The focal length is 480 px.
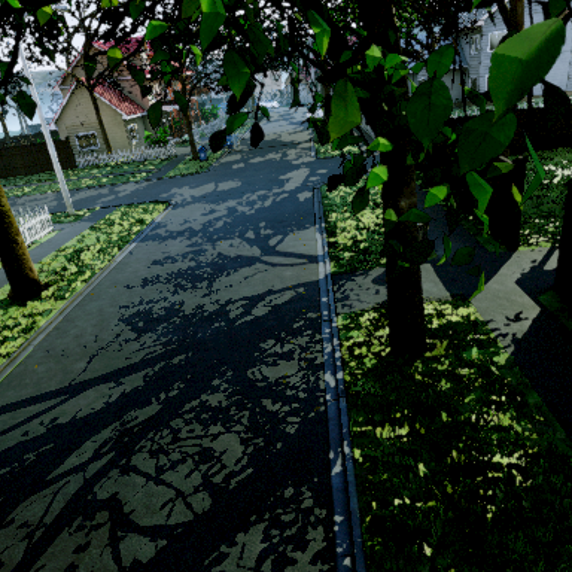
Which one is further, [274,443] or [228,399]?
[228,399]

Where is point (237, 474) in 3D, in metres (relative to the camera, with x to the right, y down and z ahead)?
(-0.66, 2.59, 6.34)

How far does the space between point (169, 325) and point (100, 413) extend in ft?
10.4

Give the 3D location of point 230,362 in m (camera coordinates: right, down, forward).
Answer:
(-1.08, 1.49, 9.05)

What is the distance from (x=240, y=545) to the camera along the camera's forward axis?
5309mm

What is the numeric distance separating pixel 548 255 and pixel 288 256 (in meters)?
6.70

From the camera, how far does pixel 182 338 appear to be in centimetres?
1015

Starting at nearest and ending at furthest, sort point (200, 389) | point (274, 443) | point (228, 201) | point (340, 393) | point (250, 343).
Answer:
point (274, 443), point (340, 393), point (200, 389), point (250, 343), point (228, 201)

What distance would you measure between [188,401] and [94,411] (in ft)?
5.43

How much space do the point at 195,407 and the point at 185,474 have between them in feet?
4.98

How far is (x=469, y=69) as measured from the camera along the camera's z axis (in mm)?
43392

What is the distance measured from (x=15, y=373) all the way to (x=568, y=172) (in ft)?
60.8

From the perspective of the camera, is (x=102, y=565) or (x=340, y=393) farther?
(x=340, y=393)

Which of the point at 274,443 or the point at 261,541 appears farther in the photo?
the point at 274,443

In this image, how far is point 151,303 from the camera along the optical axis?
12.2 m

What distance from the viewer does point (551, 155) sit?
21069mm

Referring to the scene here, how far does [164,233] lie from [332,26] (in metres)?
12.8

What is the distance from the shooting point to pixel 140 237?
18212 mm

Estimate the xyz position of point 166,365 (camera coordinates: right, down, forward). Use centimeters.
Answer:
(-236, 158, 919)

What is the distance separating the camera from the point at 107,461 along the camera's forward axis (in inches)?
269

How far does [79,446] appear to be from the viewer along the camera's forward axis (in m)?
7.23

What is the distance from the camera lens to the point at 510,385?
729cm

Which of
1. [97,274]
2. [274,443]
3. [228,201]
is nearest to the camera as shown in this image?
[274,443]
